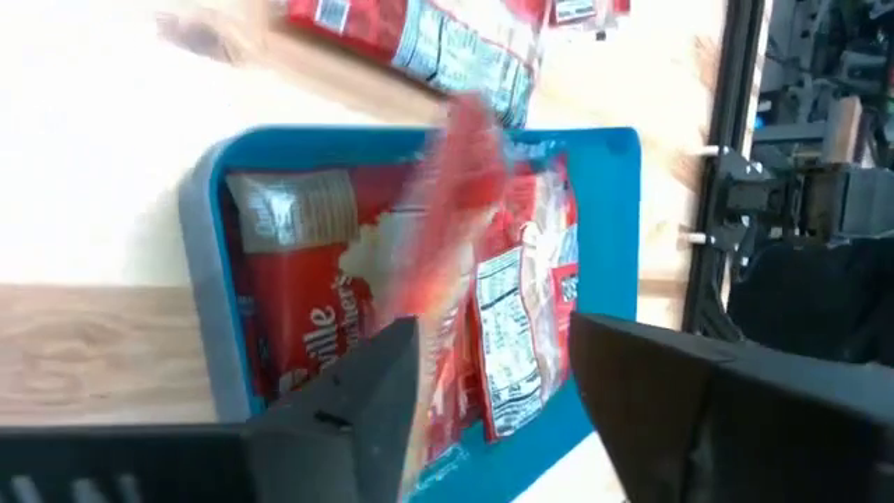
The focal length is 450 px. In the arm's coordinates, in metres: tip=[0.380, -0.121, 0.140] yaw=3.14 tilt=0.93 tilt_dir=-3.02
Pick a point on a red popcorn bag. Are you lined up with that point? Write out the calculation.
Red popcorn bag: at (423, 41)
Where the gripper would land if it went straight down: (261, 267)
Error right in the image ≈ 0.079 m
Error up in the image ≈ 0.088 m
Image right, in the arm's axes = (cos(yaw), sin(yaw)) = (cos(3.14), sin(3.14)) = (-1.000, 0.002)
Image up, in the arm's axes = (-sin(yaw), cos(yaw)) = (-0.002, -1.000)
Move = error right * image right + error up * image up = 0.079 * (-1.000, 0.002) + 0.088 * (-0.002, -1.000) = (-0.079, -0.088) m
Target = tip + move = (0.380, -0.121) + (-0.079, -0.088) = (0.301, -0.209) m
Length of the move = sqrt((-0.079)^2 + (-0.088)^2) = 0.118 m
Lined up (within 0.02 m)? 0.118 >= 0.02, so no
